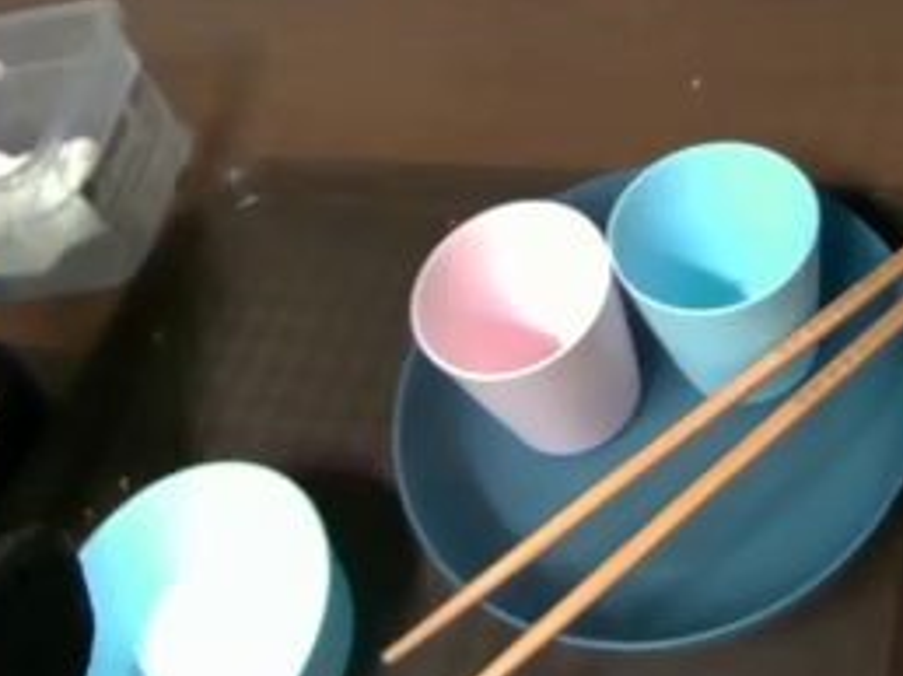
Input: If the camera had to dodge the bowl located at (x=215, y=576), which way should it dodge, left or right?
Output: right
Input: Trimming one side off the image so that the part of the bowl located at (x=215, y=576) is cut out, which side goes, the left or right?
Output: left
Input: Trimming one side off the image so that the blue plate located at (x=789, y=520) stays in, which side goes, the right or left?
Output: left
